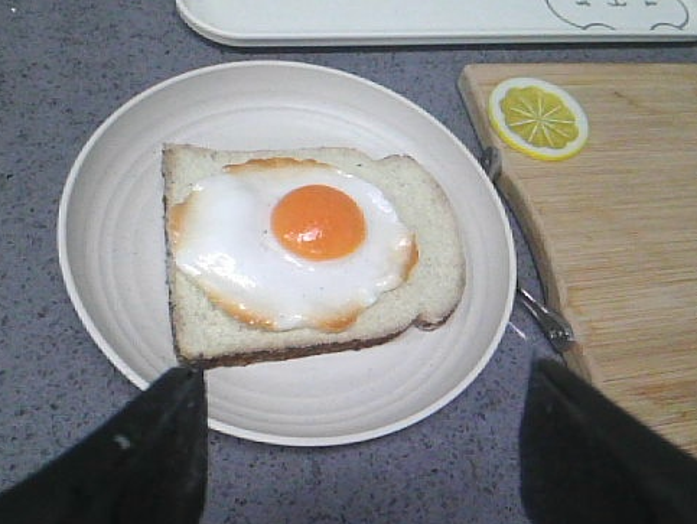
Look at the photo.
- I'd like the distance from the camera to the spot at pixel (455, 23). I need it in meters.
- roughly 0.448 m
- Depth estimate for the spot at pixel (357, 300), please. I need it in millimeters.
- roughly 301 mm
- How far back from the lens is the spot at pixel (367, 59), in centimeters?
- roughly 41.5 cm
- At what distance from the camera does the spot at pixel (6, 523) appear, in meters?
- roughly 0.071 m
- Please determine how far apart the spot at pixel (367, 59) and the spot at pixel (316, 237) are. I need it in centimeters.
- roughly 15.6 cm
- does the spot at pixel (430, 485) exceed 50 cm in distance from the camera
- no
